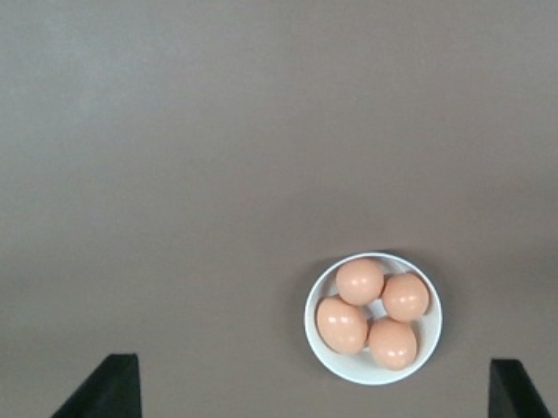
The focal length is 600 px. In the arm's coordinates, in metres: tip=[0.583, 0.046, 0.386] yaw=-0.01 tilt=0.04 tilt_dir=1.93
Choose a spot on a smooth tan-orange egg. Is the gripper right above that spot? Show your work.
Smooth tan-orange egg: at (359, 278)
Going straight down, the gripper lands at: (348, 185)
Offset right in the picture ≈ 0.009 m
Offset up in the picture ≈ -0.073 m
Picture right, in the arm's axes = (cos(yaw), sin(yaw)) = (cos(-0.01), sin(-0.01)) = (1.000, -0.010)
Picture up, in the arm's axes = (-sin(yaw), cos(yaw)) = (0.010, 1.000)
Move = offset right · picture right + offset up · picture up = 0.009 · (1.000, -0.010) + (-0.073) · (0.010, 1.000) = (0.008, -0.073) m
Target = tip + move = (0.583, 0.046) + (0.008, -0.073) = (0.591, -0.027) m
Distance to move = √(0.008² + (-0.073)²) = 0.073 m
Lined up (within 0.02 m)? 0.073 ≥ 0.02, so no
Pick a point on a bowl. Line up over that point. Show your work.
Bowl: at (356, 367)
Going straight down, the gripper lands at: (348, 185)
Offset right in the picture ≈ 0.005 m
Offset up in the picture ≈ -0.161 m
Picture right, in the arm's axes = (cos(yaw), sin(yaw)) = (cos(-0.01), sin(-0.01)) = (1.000, -0.010)
Picture up, in the arm's axes = (-sin(yaw), cos(yaw)) = (0.010, 1.000)
Move = offset right · picture right + offset up · picture up = 0.005 · (1.000, -0.010) + (-0.161) · (0.010, 1.000) = (0.003, -0.161) m
Target = tip + move = (0.583, 0.046) + (0.003, -0.161) = (0.586, -0.115) m
Distance to move = √(0.003² + (-0.161)²) = 0.161 m
Lined up before moving (within 0.02 m)? 0.161 ≥ 0.02, so no
